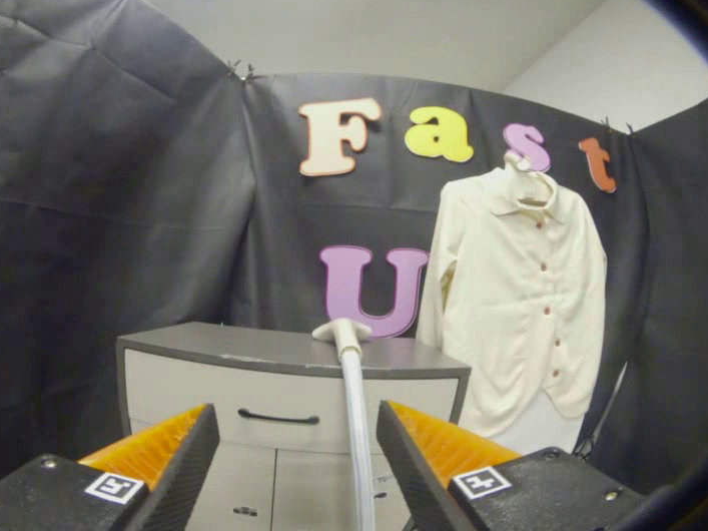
I'm wondering how far the grey cabinet near (256, 400) is from the point at (151, 408). I need it in cm. If something is missing from the image, reply N/A. 17.1 cm.
Give the pixel coordinates of the black cloth wall. If something is missing from the image, reply N/A. (36, 229)
How far does the point at (225, 68) lie from the point of view of this shot? I need it in cm. 86.8 cm.
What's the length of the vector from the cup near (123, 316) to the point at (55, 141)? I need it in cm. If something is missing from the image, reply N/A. N/A
